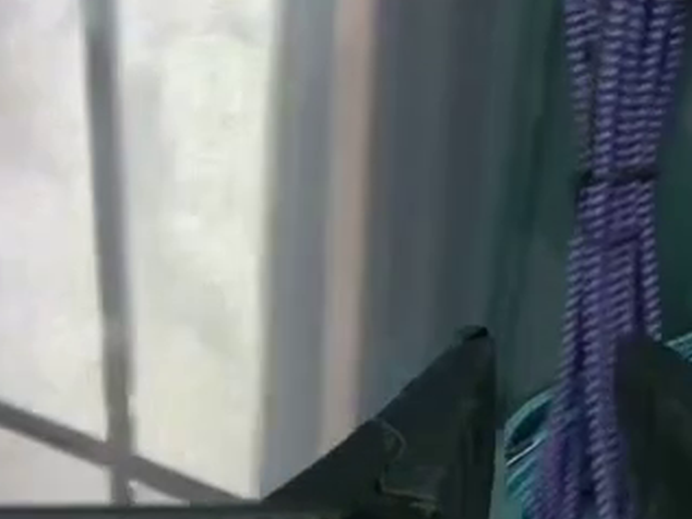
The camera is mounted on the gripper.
[request] What's the depth to point (472, 112)? [centimeters] Just the number.
[reply] 16.1
[request] between point (271, 445) and point (483, 208) which is further from camera
[reply] point (271, 445)
[request] How far off is point (472, 112) from point (483, 208)? [centimeters] Just the number.
[reply] 2.3
